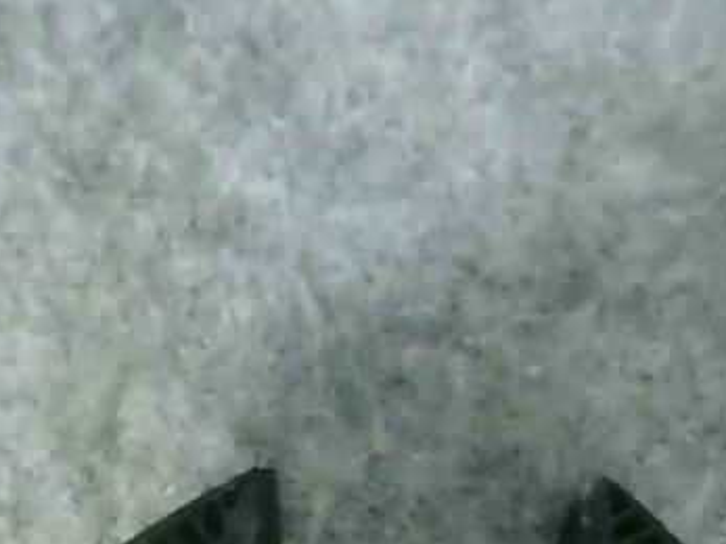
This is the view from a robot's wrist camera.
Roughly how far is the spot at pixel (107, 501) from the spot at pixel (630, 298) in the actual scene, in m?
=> Roughly 0.070 metres.
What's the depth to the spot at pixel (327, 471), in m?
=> Depth: 0.118 metres.
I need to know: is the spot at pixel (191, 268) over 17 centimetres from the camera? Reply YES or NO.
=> NO
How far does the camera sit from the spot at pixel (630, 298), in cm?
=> 11.6 centimetres.
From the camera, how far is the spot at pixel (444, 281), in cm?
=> It's roughly 11.5 centimetres from the lens.
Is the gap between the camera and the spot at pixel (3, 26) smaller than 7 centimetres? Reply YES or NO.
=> NO
